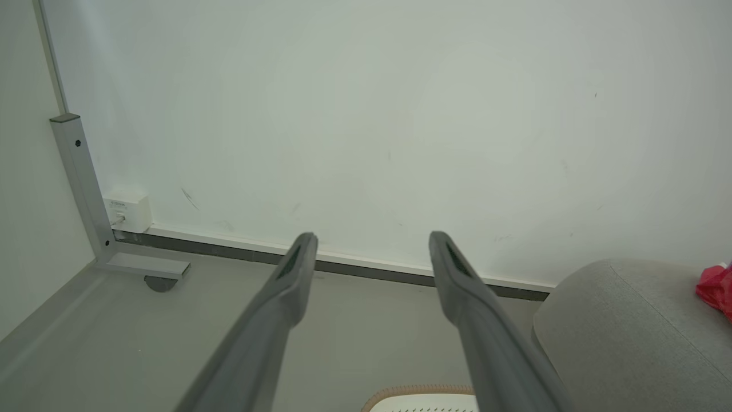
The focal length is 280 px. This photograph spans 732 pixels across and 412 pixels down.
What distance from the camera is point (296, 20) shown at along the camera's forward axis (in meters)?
0.51

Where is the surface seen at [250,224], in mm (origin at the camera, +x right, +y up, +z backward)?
(-307, -17, -731)

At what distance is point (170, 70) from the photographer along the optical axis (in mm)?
547

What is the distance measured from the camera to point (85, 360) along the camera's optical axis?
0.49 m

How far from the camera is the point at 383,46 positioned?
53.8 centimetres

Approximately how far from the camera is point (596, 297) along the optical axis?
507mm

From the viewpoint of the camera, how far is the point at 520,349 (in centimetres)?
6.1

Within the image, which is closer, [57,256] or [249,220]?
[57,256]

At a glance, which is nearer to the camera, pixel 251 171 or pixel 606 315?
pixel 606 315

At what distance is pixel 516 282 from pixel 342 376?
59.4 cm

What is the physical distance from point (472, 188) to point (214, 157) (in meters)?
0.62

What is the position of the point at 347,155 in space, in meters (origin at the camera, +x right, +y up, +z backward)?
(-0.045, 0.143, -0.644)

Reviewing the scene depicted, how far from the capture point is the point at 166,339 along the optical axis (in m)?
0.56

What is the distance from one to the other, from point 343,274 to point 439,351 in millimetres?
328

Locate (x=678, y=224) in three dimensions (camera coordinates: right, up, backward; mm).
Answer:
(895, -18, -756)

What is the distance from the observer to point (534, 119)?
24.01 inches

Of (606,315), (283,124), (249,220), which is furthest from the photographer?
(249,220)

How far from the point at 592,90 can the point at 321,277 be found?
0.79 m

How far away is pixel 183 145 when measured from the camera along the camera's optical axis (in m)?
0.62

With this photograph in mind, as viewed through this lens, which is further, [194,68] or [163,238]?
[163,238]

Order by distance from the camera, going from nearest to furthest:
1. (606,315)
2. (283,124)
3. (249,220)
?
(606,315), (283,124), (249,220)

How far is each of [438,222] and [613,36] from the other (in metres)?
0.53

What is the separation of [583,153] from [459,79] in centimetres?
35.8
